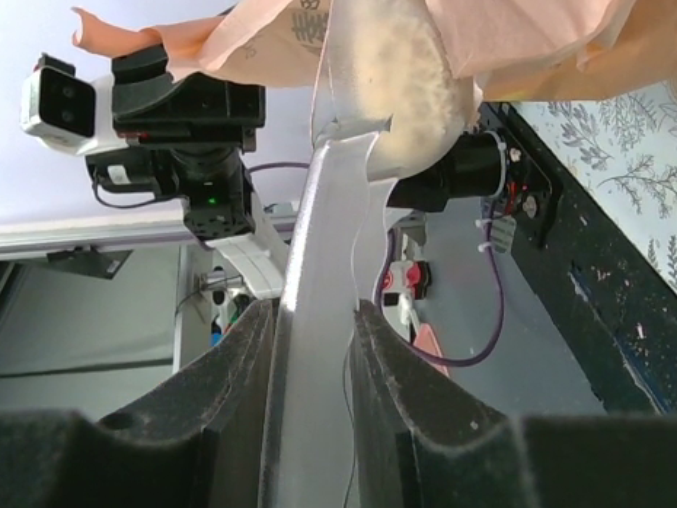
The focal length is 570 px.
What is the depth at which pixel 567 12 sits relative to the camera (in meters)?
0.188

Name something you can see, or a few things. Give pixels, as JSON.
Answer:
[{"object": "clear scoop", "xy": [319, 230]}]

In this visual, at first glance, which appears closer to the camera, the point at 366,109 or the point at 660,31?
the point at 366,109

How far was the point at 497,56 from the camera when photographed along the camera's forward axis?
0.184m

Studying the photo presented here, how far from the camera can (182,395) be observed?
0.084 m

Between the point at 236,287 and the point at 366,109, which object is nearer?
the point at 366,109

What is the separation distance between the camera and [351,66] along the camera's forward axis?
181 millimetres

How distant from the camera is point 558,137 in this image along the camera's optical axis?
1.503 feet

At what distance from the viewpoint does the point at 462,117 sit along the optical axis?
180mm

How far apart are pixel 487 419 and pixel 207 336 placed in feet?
3.121

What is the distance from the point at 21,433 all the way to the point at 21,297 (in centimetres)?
409.3

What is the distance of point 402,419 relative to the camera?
0.239ft

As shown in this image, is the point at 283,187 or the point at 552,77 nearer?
the point at 552,77

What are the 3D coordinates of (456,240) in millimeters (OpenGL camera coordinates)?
(154, 18, -756)

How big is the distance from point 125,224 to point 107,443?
0.897 meters

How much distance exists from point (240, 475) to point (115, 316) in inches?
144.22

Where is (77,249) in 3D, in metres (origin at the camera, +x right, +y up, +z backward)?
(-0.411, 0.007, -0.886)

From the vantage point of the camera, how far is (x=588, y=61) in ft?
0.828
